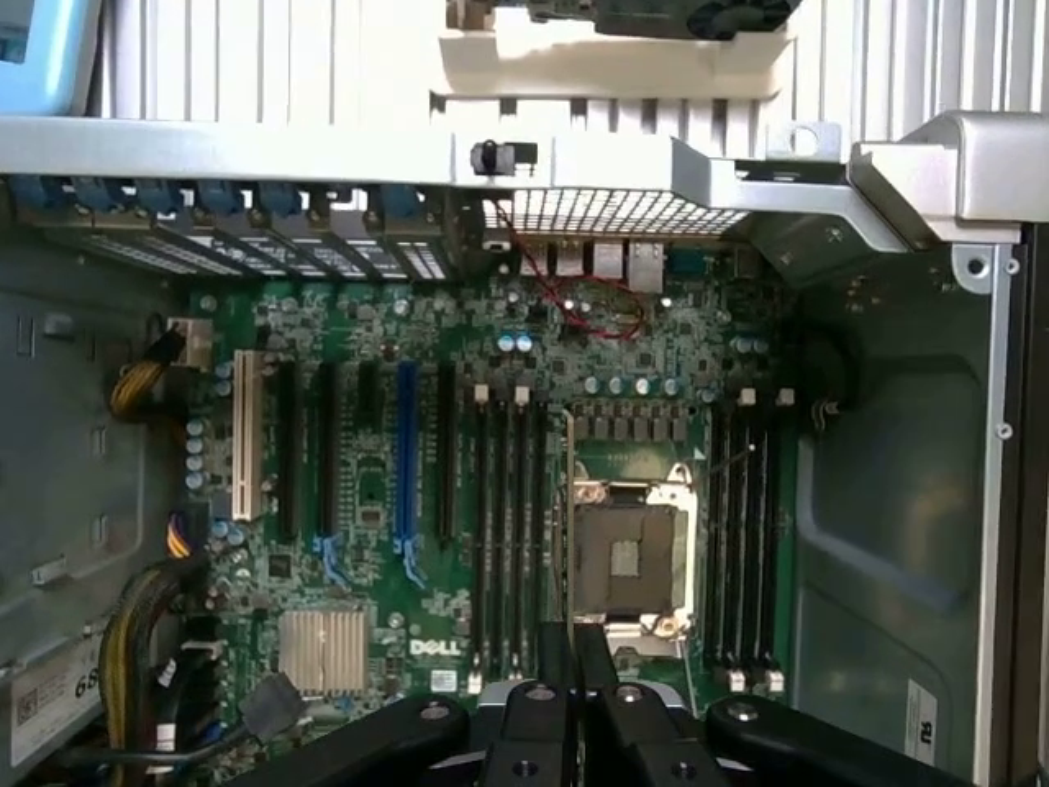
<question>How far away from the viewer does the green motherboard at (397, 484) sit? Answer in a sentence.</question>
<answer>The depth of the green motherboard at (397, 484) is 33.8 centimeters.</answer>
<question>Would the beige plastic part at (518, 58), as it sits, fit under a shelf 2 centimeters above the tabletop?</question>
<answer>No.</answer>
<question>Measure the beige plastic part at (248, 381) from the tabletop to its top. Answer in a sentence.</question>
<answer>In this pose, the height of the beige plastic part at (248, 381) is 1.9 centimeters.</answer>
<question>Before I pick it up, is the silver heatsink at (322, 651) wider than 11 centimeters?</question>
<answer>No.</answer>
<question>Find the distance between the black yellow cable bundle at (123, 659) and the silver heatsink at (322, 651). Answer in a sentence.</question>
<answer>A string stretched from the black yellow cable bundle at (123, 659) to the silver heatsink at (322, 651) would measure 10.0 centimeters.</answer>
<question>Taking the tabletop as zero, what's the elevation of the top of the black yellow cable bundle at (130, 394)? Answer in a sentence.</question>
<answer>Measured up from the tabletop, the highest point of the black yellow cable bundle at (130, 394) is at 7.3 centimeters.</answer>
